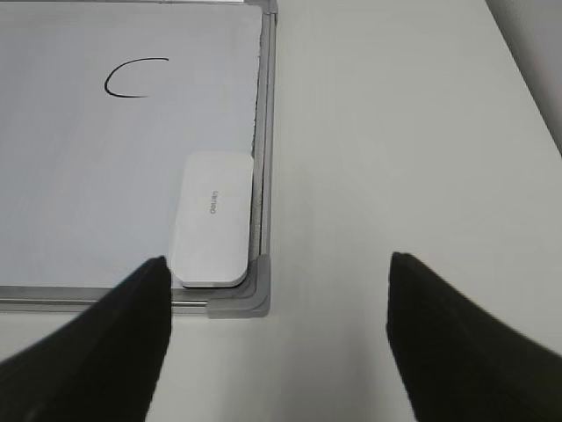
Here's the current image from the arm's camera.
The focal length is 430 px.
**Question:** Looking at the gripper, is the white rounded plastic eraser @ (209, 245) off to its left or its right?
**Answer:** left

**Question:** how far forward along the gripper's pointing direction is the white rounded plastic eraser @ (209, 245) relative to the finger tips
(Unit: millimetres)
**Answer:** about 196mm

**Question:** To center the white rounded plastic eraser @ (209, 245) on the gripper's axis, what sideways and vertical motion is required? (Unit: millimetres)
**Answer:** 52mm left, 105mm down

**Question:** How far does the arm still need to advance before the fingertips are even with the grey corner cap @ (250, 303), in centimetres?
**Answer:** about 16.3cm

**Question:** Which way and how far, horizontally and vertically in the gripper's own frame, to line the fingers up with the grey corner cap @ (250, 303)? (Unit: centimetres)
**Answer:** 1.9cm left, 13.6cm down

